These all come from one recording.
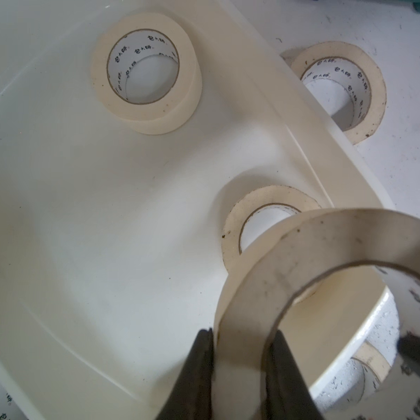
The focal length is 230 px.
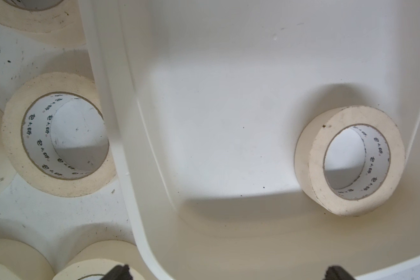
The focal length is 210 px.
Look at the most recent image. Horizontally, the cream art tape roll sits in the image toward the right.
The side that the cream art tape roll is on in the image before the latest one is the left.
